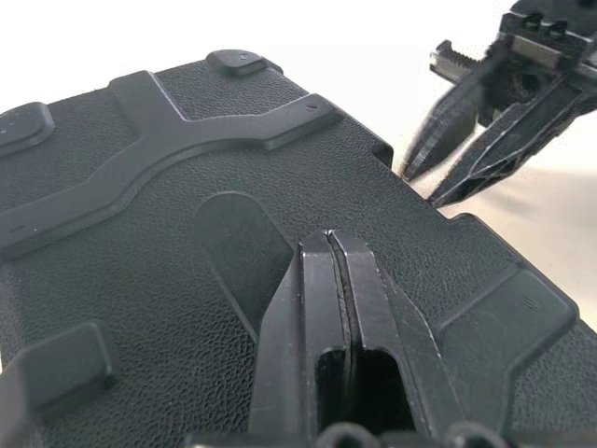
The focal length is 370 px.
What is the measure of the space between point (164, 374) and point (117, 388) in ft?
0.04

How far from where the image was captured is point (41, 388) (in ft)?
0.29

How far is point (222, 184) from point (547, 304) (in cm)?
11.1

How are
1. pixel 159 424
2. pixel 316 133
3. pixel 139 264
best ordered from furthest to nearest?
1. pixel 316 133
2. pixel 139 264
3. pixel 159 424

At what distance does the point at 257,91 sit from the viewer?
0.580ft

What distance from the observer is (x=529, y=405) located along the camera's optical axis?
9.4cm

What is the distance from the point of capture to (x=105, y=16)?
0.990 feet

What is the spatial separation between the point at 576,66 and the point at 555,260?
0.08 metres

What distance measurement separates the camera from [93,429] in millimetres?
85

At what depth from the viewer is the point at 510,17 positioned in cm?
14.4

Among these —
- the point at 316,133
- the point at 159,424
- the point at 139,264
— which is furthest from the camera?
the point at 316,133

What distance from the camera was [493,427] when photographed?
0.289 ft

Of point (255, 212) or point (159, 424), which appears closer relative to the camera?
point (159, 424)

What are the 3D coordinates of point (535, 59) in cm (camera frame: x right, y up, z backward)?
(9.2, 6.4, -14.4)

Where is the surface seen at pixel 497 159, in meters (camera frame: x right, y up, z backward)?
(0.072, 0.024, -0.135)

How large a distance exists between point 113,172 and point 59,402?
0.08 meters

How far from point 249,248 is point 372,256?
0.05m

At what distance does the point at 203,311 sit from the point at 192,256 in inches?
0.76

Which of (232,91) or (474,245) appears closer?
(474,245)

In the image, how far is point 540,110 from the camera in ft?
0.45

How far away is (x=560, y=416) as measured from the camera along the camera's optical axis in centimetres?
9.2

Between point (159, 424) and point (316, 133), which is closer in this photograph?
point (159, 424)

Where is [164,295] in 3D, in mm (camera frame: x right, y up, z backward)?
(-39, -20, -106)
